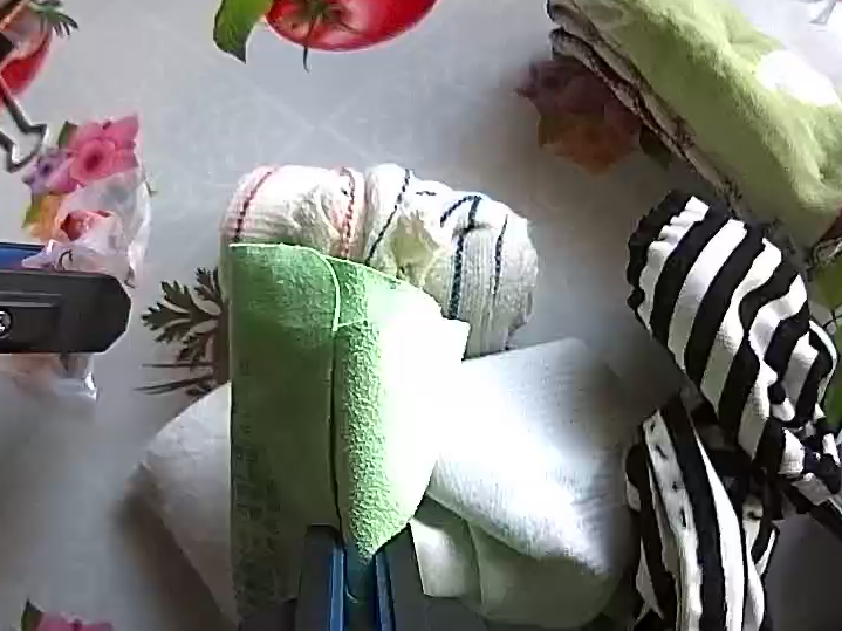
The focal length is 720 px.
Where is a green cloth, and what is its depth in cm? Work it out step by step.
Location: (346, 358)
Edge pixels: (346, 261), (350, 560)
Size in the image = √((350 − 346)² + (560 − 261)²) = 299 px
Real size ≈ 5.0 cm
Distance = focal length × real size ÷ size in the image = 720 × 5.0 ÷ 299 = 12.0 cm
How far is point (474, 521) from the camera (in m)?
0.138
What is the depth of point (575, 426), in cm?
14.5
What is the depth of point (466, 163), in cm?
21.3
